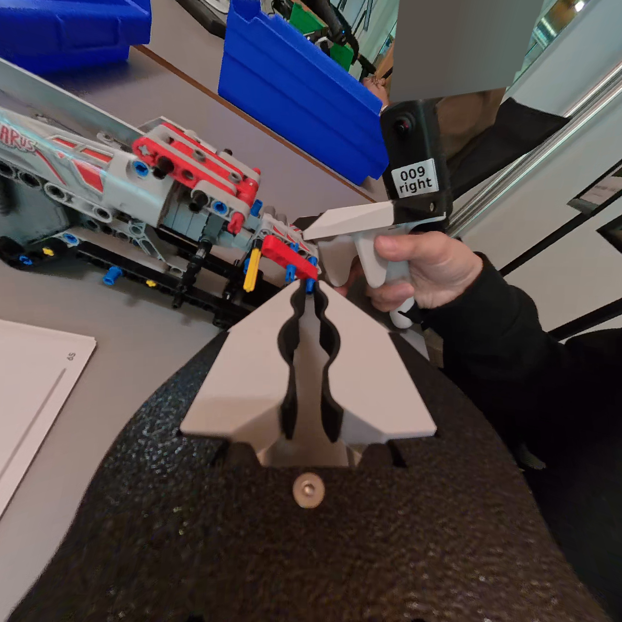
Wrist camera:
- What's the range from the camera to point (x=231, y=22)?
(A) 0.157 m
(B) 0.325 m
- (B) 0.325 m
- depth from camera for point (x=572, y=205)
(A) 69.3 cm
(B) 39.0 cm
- (A) 69.3 cm
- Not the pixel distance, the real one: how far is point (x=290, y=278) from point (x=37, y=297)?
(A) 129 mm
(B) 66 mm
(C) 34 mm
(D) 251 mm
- (A) 129 mm
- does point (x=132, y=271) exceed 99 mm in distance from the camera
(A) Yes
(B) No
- (A) Yes
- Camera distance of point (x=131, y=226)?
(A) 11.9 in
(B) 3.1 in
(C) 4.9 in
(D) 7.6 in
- (C) 4.9 in
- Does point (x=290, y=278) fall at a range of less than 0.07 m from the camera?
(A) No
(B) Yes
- (A) No
